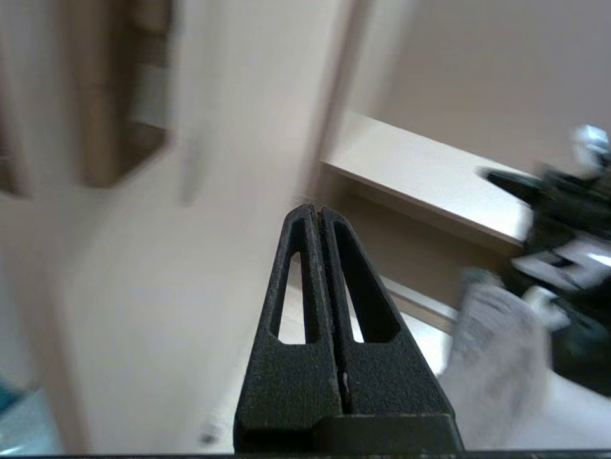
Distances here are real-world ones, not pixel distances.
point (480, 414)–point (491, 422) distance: 32 mm
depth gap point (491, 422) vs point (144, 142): 115 mm
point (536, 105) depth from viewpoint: 1282 mm
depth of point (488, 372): 415 mm
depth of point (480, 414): 394 mm
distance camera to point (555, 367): 321 mm
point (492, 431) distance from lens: 352 mm
